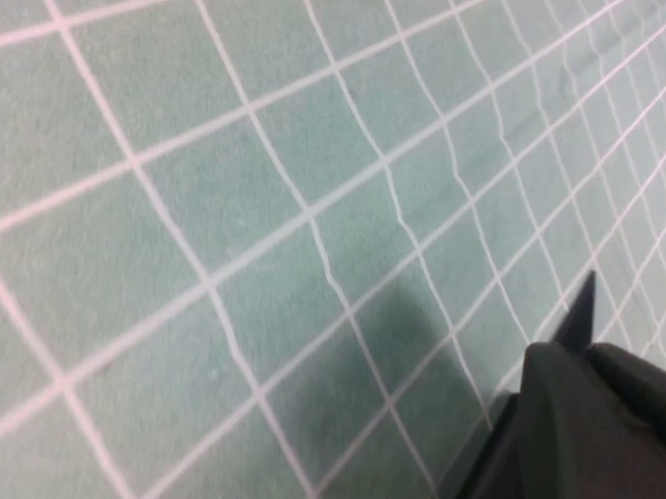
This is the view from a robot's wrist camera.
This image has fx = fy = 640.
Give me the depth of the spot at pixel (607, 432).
0.078 m.
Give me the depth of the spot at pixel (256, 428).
0.165 m.
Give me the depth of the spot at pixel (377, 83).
0.214 m.
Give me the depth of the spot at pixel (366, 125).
0.208 m.
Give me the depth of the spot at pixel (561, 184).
0.296 m.
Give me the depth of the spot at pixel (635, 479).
0.066 m.
